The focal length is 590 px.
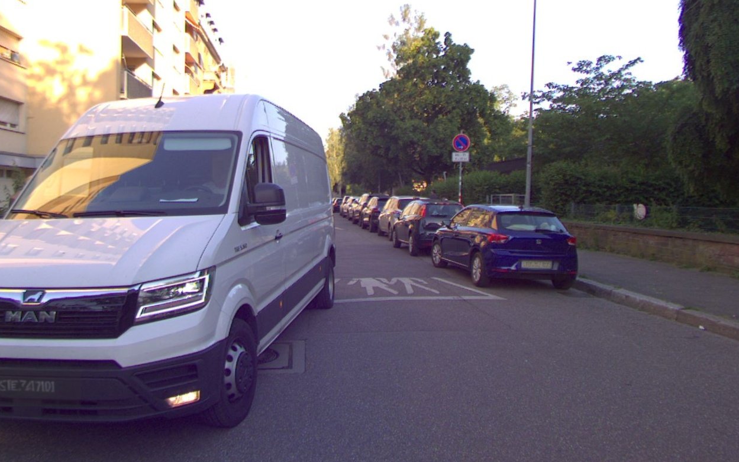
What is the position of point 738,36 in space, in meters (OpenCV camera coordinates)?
(5.52, -2.85, 9.47)

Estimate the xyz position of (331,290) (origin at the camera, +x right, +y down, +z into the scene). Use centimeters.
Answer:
(-58, 84, 874)

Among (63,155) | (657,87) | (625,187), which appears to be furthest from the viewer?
(657,87)

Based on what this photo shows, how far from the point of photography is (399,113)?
41.6 metres

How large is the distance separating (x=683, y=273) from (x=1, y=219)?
437 inches

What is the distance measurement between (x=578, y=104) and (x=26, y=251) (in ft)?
70.9

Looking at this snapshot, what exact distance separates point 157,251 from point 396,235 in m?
15.1

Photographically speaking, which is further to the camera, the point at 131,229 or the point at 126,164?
the point at 126,164

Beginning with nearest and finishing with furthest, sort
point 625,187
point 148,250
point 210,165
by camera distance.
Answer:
point 148,250, point 210,165, point 625,187

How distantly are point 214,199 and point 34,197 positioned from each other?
1.61 metres

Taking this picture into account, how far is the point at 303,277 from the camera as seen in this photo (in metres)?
6.31

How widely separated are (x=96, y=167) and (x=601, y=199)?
17593 millimetres

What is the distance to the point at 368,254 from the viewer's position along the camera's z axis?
15.4 metres

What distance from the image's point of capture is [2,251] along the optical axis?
3.44m

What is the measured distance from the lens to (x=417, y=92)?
41850 mm

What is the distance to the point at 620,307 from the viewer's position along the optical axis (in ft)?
29.3

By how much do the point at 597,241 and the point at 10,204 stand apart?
14971 millimetres

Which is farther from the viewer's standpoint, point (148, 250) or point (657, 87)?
point (657, 87)

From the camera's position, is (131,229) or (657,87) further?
(657,87)

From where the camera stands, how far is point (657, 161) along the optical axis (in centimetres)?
2138

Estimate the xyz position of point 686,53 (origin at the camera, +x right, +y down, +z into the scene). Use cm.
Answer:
(526, -289, 1043)

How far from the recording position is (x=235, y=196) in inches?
166

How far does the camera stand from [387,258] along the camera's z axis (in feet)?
48.0
